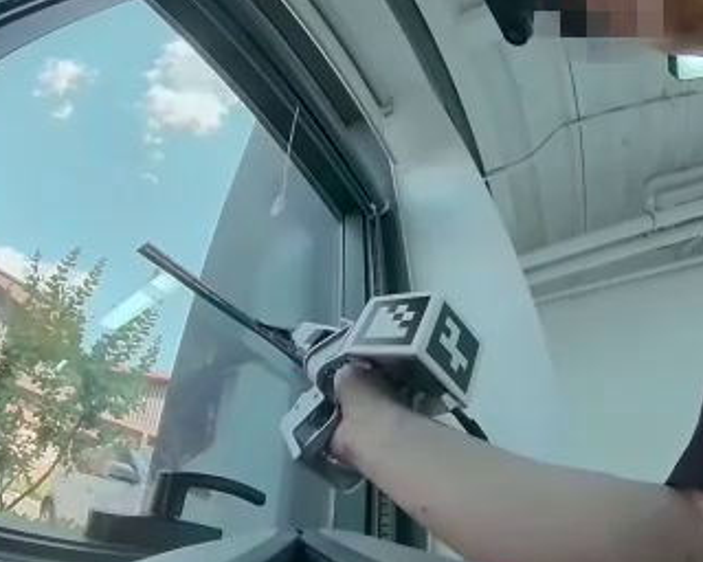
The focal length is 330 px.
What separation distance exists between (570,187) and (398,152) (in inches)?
59.84

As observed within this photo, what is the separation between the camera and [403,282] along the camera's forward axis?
2.391 ft

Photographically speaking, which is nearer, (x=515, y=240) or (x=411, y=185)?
(x=411, y=185)

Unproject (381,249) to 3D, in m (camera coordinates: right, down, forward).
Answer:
(0.067, -0.072, 0.769)

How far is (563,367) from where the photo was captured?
191.0cm

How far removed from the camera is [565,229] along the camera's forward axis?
7.407 ft

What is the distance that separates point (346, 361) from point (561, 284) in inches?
88.86

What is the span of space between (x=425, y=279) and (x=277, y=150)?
429 millimetres

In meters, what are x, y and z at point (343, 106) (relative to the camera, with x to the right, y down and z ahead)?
(-0.016, -0.679, 1.284)

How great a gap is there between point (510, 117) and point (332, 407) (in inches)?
76.24

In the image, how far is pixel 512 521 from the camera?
15.9 cm

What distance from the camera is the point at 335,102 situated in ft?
4.166

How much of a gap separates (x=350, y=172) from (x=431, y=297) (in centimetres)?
58.2

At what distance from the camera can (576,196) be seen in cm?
204.8

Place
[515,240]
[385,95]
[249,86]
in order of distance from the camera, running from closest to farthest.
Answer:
[249,86], [385,95], [515,240]

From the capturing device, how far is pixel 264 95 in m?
0.623

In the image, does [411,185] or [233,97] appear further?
[411,185]

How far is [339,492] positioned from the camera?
17.26 inches

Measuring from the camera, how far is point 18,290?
0.221 metres

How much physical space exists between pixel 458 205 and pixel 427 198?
98mm

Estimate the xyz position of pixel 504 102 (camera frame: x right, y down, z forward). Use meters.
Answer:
(0.774, -0.927, 1.637)

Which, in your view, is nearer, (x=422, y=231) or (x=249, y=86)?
(x=249, y=86)

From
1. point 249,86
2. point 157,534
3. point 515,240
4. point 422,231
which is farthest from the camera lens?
point 515,240
